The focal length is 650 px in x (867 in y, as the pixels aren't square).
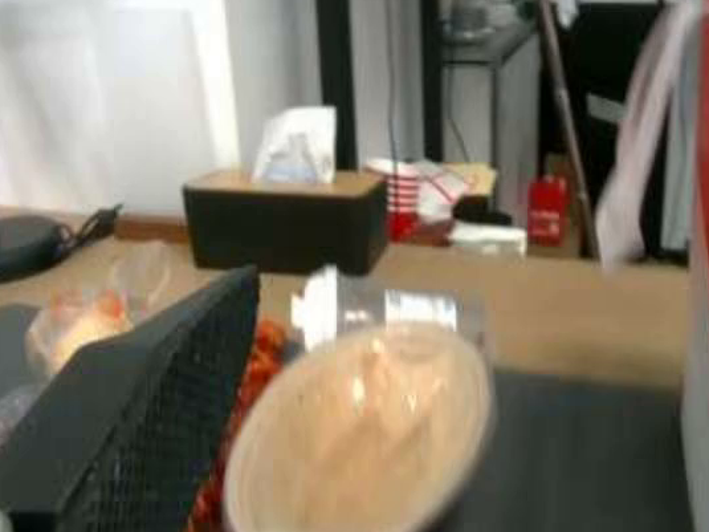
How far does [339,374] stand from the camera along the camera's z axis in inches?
18.54

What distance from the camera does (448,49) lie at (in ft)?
5.930

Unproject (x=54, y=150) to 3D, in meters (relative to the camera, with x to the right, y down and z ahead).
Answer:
(-0.441, -0.130, 1.052)

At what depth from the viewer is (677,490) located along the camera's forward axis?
0.423 m

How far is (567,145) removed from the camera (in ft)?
8.459

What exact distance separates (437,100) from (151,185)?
74.4 cm

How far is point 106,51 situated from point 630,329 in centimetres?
72.3

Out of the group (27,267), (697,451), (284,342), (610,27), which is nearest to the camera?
(697,451)

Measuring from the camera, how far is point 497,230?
4.302 ft

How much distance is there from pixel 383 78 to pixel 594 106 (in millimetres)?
1660

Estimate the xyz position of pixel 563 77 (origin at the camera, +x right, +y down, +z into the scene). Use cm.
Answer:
(89.7, -60.6, 265.0)

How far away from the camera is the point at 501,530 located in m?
0.419

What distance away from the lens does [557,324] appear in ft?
2.080

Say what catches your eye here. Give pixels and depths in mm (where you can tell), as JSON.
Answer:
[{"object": "round tan bowl", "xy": [359, 463], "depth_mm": 441}, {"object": "small clear bottle", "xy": [383, 312]}]

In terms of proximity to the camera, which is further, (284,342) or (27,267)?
(27,267)

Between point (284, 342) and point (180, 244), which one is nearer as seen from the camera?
point (284, 342)

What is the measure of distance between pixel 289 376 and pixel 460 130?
1.481m

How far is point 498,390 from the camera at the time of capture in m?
0.554
